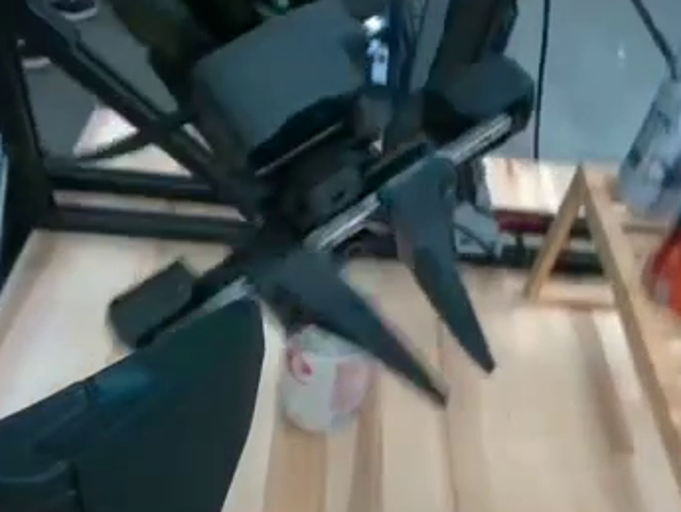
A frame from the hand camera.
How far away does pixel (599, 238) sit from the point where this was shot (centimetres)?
From where the picture was taken, pixel (599, 238) is about 47.2 cm away.
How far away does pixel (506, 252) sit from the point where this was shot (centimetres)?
From where the picture was taken, pixel (506, 252) is about 64.8 cm away.
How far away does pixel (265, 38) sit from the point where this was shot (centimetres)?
From where the picture was taken, pixel (265, 38) is about 21.3 cm away.
